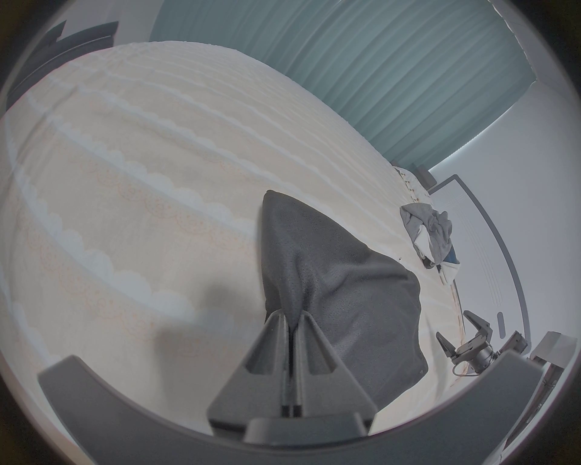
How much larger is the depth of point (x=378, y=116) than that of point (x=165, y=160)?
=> Approximately 37.5 in.
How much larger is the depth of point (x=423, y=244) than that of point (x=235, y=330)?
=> Approximately 12.0 in.
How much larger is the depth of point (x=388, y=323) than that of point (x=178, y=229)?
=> Approximately 2.6 in.
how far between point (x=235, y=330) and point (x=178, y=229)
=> About 3.2 in apart.
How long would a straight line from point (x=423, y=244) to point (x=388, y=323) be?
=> My estimate is 14.7 in.
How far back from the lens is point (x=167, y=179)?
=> Roughly 4.3 in.
